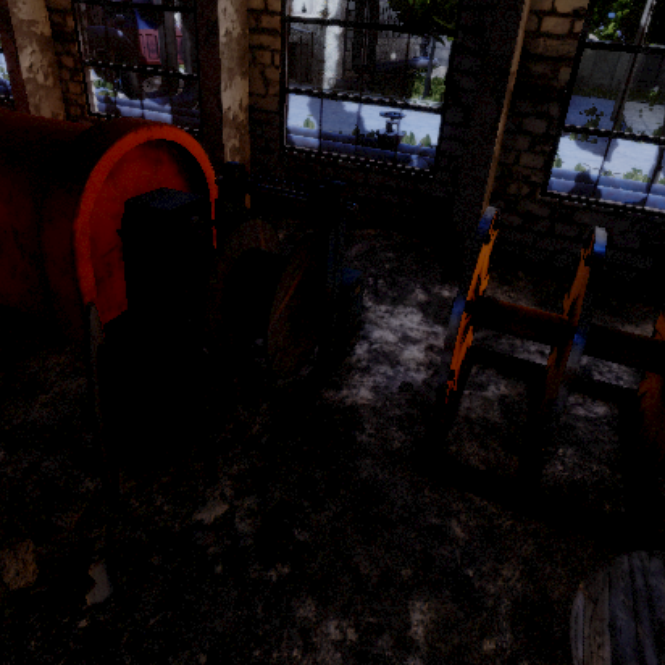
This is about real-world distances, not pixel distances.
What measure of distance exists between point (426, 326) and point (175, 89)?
14.9 m

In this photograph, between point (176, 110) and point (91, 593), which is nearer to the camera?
point (91, 593)

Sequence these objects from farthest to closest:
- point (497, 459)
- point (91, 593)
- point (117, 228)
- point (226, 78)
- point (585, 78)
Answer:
1. point (585, 78)
2. point (226, 78)
3. point (117, 228)
4. point (497, 459)
5. point (91, 593)

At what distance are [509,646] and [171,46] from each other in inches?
737

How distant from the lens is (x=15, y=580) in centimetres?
365

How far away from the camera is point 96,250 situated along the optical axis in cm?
581

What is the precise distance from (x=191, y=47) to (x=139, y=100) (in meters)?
2.83

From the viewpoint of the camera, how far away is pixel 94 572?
12.5ft

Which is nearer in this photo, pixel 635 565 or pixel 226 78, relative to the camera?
pixel 635 565

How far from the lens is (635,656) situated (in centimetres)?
280

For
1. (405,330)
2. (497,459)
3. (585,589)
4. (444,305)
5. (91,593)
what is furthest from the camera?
(444,305)

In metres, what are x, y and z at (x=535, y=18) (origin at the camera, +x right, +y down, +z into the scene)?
(2.72, -4.23, 6.54)

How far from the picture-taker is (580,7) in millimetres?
6284

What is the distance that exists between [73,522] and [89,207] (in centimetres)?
297

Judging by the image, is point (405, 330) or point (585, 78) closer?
point (405, 330)

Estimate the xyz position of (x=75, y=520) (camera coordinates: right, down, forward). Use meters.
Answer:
(-1.96, 1.41, 4.12)

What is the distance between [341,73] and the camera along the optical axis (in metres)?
31.6

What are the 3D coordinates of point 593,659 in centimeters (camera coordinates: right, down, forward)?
(135, 167, 278)

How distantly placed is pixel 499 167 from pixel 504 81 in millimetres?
1497

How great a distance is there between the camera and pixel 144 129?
5555 mm

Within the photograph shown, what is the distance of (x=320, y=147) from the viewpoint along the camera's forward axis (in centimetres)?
1208

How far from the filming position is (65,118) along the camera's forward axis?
35.1 ft

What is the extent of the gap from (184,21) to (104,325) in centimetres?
1394
